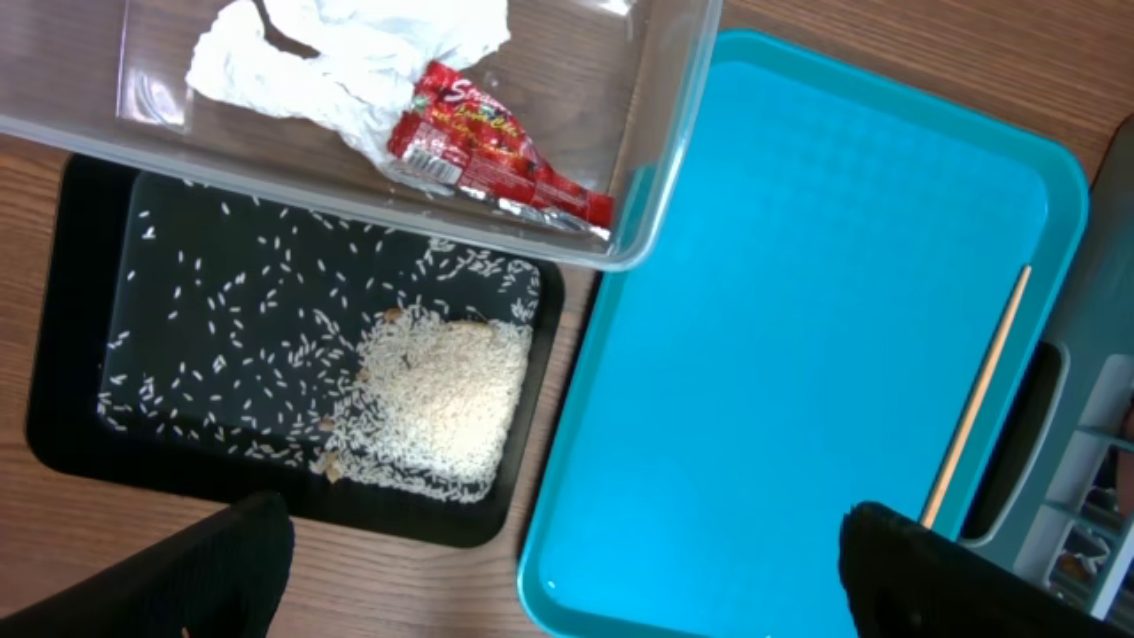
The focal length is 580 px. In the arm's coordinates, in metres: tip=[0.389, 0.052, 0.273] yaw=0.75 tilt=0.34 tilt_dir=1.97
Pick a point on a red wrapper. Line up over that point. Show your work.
Red wrapper: pixel (463, 144)
Spot straight below the gripper: (515, 313)
Error right in the picture ≈ -0.030 m
Error up in the picture ≈ 0.099 m
Picture right, in the arm's axes = (cos(yaw), sin(yaw)) = (cos(0.75), sin(0.75)) = (0.732, 0.682)
Picture up, in the arm's axes = (-sin(yaw), cos(yaw)) = (-0.682, 0.732)
Move = error right × picture right + error up × picture up = -0.030 × (0.732, 0.682) + 0.099 × (-0.682, 0.732) = (-0.089, 0.052) m
Goal = tip + move = (0.389, 0.052) + (-0.089, 0.052) = (0.300, 0.104) m
Length of the move = √((-0.089)² + 0.052²) = 0.103 m
Lined up to begin with (within 0.02 m)? 0.103 ≥ 0.02, so no
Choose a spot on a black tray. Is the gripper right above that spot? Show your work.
Black tray: pixel (144, 458)
Spot straight below the gripper: (515, 313)
Error right in the picture ≈ -0.230 m
Error up in the picture ≈ -0.088 m
Picture right, in the arm's axes = (cos(yaw), sin(yaw)) = (cos(0.75), sin(0.75)) = (0.732, 0.682)
Picture up, in the arm's axes = (-sin(yaw), cos(yaw)) = (-0.682, 0.732)
Move = error right × picture right + error up × picture up = -0.230 × (0.732, 0.682) + (-0.088) × (-0.682, 0.732) = (-0.108, -0.221) m
Goal = tip + move = (0.389, 0.052) + (-0.108, -0.221) = (0.281, -0.169) m
Length of the move = √((-0.108)² + (-0.221)²) = 0.246 m
Lined up (within 0.02 m)? 0.246 ≥ 0.02, so no
